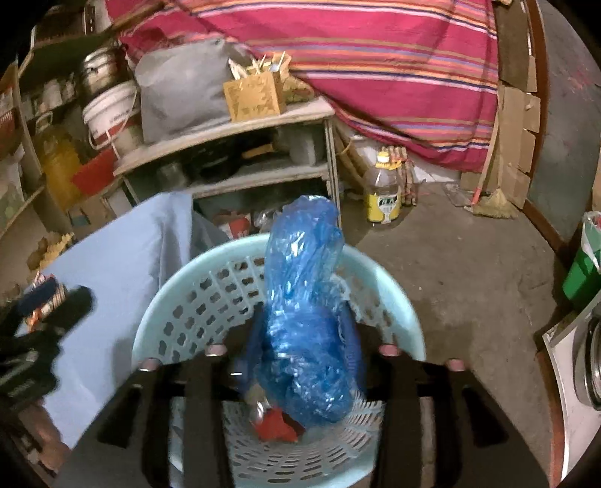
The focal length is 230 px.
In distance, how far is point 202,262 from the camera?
236 millimetres

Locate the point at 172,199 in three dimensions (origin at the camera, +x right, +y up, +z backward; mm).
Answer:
(-278, 101, -435)

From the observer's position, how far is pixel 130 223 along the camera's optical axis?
383 millimetres

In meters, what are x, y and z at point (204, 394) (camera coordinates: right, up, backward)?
(-0.028, -0.043, -0.053)

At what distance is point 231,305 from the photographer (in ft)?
0.92

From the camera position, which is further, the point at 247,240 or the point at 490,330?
the point at 490,330

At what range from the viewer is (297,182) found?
984 mm

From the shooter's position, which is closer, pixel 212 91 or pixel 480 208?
pixel 212 91

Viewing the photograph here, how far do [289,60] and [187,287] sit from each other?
80.5 cm

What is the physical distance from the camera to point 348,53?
2.149ft

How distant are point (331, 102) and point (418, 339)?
97.2cm

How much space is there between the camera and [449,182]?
1.18 meters

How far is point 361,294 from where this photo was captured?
0.22 meters

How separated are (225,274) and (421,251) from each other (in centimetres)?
83.1

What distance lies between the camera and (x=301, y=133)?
0.64 m

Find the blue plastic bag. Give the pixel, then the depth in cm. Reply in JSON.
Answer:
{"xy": [304, 300], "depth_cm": 11.1}

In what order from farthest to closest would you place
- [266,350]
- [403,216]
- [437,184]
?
[437,184] → [403,216] → [266,350]

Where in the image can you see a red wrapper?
(276, 430)

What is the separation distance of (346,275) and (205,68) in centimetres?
70.6
